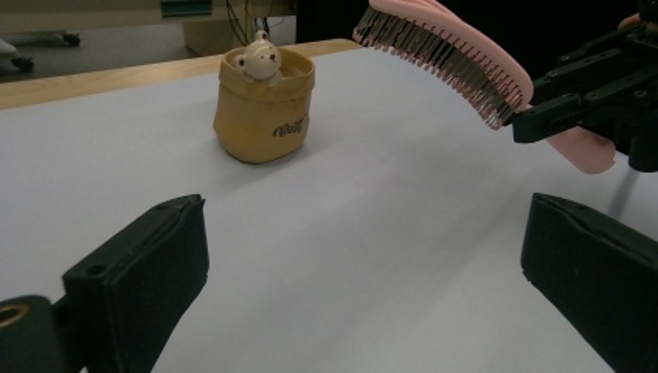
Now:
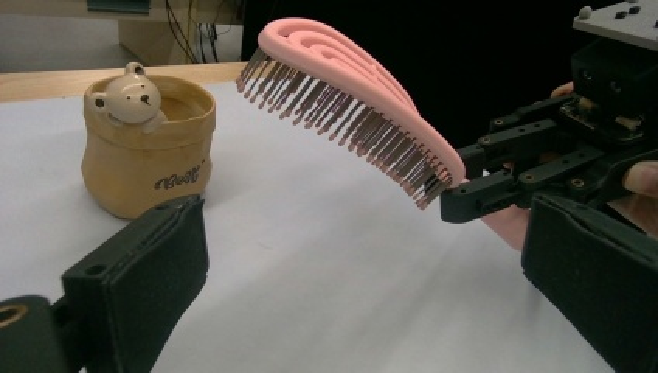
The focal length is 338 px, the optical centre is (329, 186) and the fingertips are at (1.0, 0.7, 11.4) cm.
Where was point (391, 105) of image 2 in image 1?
[478, 39]
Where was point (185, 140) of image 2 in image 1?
[295, 94]
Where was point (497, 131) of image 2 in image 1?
[564, 65]
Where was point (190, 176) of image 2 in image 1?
[297, 126]
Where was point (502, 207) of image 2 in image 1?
[569, 125]
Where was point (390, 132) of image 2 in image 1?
[475, 65]
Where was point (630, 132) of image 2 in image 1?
out of view
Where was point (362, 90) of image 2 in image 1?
[455, 27]
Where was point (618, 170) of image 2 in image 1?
out of view
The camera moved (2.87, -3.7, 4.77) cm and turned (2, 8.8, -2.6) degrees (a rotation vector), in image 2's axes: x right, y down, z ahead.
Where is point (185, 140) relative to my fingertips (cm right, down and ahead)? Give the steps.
Same point in image 1: (295, 94)
Lens distortion: small
Corrected for the turn = (295, 94) rotated by (-2, -8.8, 2.6) degrees = (246, 102)
Disparity in x = 246 − 185 = 61 px
Pixels from centre = 246 − 329 = -83 px
Depth = (focal length × move right − pixels from centre × move ahead) / disparity = (338 × 2.87 − (-83) × 4.77) / 61 = (970.06 − (-395.91)) / 61 = 1365.97 / 61 = 22.4 cm
Right of the camera = (x − centre x) × depth / focal length = (185 − 329) × 22.4 / 338 = -9.5 cm
Down from the camera = (y − centre y) × depth / focal length = (140 − 186) × 22.4 / 338 = -3.0 cm
From the fingertips = (right, down, depth) − fingertips = (-9.5, -3.0, 22.4) − (1.0, 0.7, 11.4) = (-10.5, -3.7, 11.0) cm
Between the fingers? no
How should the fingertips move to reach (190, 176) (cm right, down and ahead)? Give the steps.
Same point in image 1: (297, 126)
Lens distortion: small
Corrected for the turn = (297, 126) rotated by (-2, -8.8, 2.6) degrees = (246, 134)
Disparity in x = 246 − 190 = 56 px
Pixels from centre = 246 − 329 = -83 px
Depth = (focal length × move right − pixels from centre × move ahead) / disparity = (338 × 2.87 − (-83) × 4.77) / 56 = (970.06 − (-395.91)) / 56 = 1365.97 / 56 = 24.4 cm
Right of the camera = (x − centre x) × depth / focal length = (190 − 329) × 24.4 / 338 = -10.0 cm
Down from the camera = (y − centre y) × depth / focal length = (176 − 186) × 24.4 / 338 = -0.7 cm
From the fingertips = (right, down, depth) − fingertips = (-10.0, -0.7, 24.4) − (1.0, 0.7, 11.4) = (-11.0, -1.4, 13.0) cm
Between the fingers? no
